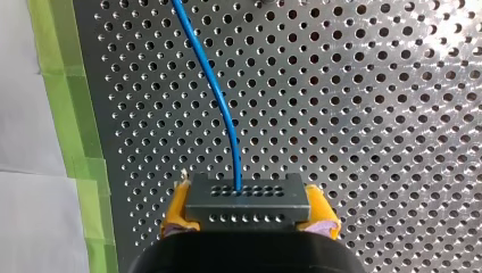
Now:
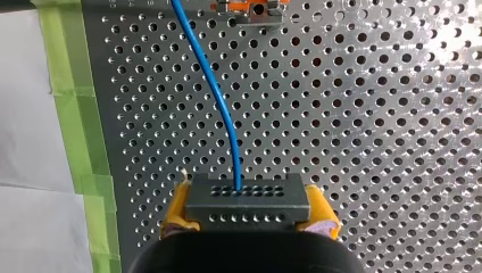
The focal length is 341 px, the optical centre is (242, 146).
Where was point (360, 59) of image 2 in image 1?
[360, 33]
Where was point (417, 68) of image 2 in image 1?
[419, 42]
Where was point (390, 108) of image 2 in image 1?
[390, 84]
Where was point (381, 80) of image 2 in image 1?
[381, 54]
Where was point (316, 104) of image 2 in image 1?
[314, 81]
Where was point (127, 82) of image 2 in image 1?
[118, 60]
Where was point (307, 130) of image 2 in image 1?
[305, 108]
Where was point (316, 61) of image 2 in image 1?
[314, 36]
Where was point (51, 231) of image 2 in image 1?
[44, 216]
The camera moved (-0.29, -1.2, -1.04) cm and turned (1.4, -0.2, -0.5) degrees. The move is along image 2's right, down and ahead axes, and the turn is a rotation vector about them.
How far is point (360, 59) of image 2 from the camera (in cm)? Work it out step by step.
Same point in image 1: (360, 33)
Lens distortion: small
Without the rotation = (360, 33) rotated by (-1.4, 0.2, 0.5) degrees = (361, 43)
Disparity in y = 43 - 59 = -16 px
Pixels from centre = 43 - 146 = -103 px
Depth = (focal length × move down - pixels from centre × move ahead) / disparity = (341 × (-1.2) - (-103) × (-1.04)) / (-16) = (-409.2 - 107.12) / (-16) = -516.32 / (-16) = 32.3 cm
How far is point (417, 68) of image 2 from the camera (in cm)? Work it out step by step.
Same point in image 1: (419, 42)
Lens distortion: small
Without the rotation = (419, 42) rotated by (-1.4, 0.2, 0.5) degrees = (420, 52)
Disparity in y = 52 - 68 = -16 px
Pixels from centre = 52 - 146 = -94 px
Depth = (focal length × move down - pixels from centre × move ahead) / disparity = (341 × (-1.2) - (-94) × (-1.04)) / (-16) = (-409.2 - 97.76) / (-16) = -506.96 / (-16) = 31.7 cm
